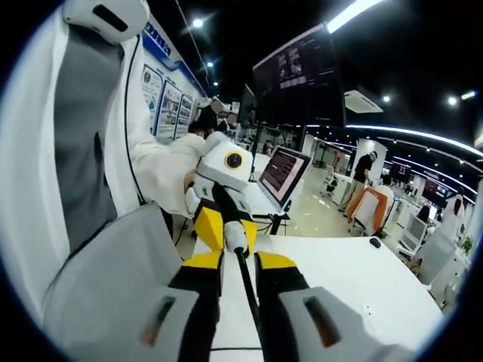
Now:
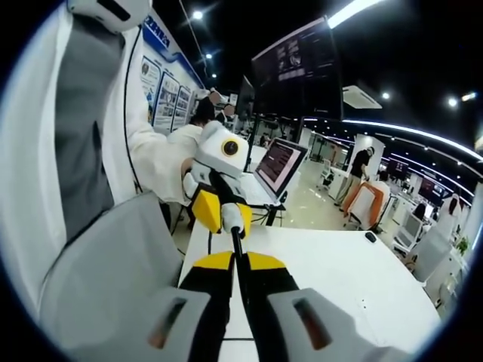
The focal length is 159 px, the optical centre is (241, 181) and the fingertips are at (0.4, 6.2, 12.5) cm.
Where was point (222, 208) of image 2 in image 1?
[225, 227]
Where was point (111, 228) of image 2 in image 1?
[114, 240]
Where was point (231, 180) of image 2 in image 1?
[235, 193]
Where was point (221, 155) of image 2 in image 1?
[224, 168]
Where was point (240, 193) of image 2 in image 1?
[244, 207]
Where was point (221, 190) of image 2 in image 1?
[224, 205]
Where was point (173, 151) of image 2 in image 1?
[176, 163]
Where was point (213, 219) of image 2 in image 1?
[215, 239]
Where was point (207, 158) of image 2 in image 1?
[210, 172]
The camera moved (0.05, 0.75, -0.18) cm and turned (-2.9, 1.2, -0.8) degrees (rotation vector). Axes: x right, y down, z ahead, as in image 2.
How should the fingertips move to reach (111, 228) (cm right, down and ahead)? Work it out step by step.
Match in image 1: (114, 240)
Lens distortion: too large to triangulate
Estimated depth ≈ 20.5 cm
Right of the camera ≈ -23.3 cm
Down from the camera ≈ 8.5 cm
Offset = (right, down, depth) - fingertips = (-23.3, 8.5, 20.5) - (0.4, 6.2, 12.5) = (-23.7, 2.3, 8.0) cm
Would closing now pinch that exact spot? no
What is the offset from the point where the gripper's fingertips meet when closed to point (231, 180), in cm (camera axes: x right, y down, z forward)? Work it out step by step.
Match in image 1: (235, 193)
Lens distortion: small
Without the rotation = (235, 193) rotated by (2.9, -1.2, 0.8) degrees = (232, 185)
Parallax in y = 185 - 180 = 5 px, too small to triangulate
Estimated depth ≈ 23.8 cm
Right of the camera = (x - centre x) × depth / focal length = (231 - 241) × 23.8 / 159 = -1.5 cm
Down from the camera = (y - centre y) × depth / focal length = (180 - 181) × 23.8 / 159 = -0.1 cm
Offset = (right, down, depth) - fingertips = (-1.5, -0.1, 23.8) - (0.4, 6.2, 12.5) = (-1.9, -6.3, 11.3) cm
Would closing now pinch that exact spot? no
